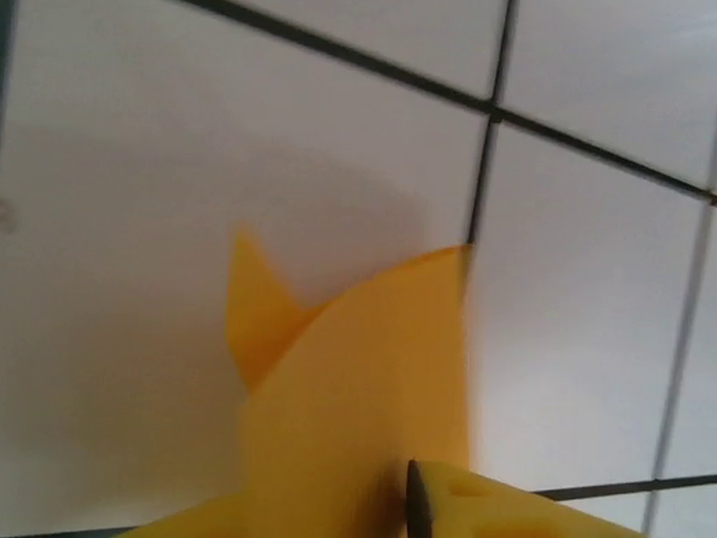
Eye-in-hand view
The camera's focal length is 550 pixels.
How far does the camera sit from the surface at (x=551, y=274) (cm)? approx. 14.9 cm
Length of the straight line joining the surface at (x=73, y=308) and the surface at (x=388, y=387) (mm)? approx. 62 mm
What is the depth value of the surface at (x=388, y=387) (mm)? approx. 114 mm
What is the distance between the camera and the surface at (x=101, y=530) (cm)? approx. 9.8 cm
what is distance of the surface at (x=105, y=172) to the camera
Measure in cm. approx. 9.4 cm
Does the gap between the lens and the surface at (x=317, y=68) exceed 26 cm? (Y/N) N
